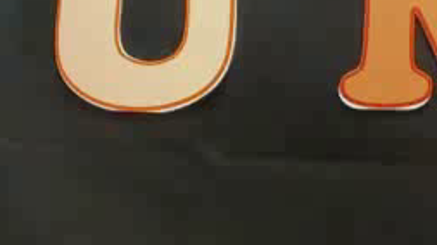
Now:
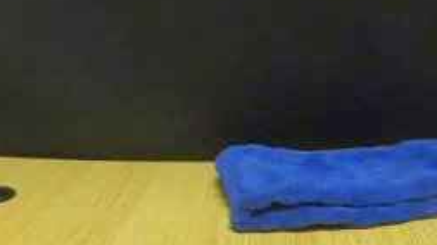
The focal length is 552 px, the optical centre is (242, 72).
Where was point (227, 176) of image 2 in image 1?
out of view
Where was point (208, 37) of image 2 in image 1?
out of view
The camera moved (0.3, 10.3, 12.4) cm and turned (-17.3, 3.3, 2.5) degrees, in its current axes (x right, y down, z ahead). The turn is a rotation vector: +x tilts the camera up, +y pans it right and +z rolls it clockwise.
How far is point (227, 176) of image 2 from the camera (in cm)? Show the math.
Same point in image 1: out of view, so can't triangulate
Estimated depth ≈ 56.0 cm
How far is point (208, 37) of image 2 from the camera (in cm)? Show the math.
Same point in image 1: out of view, so can't triangulate
Estimated depth ≈ 64.5 cm
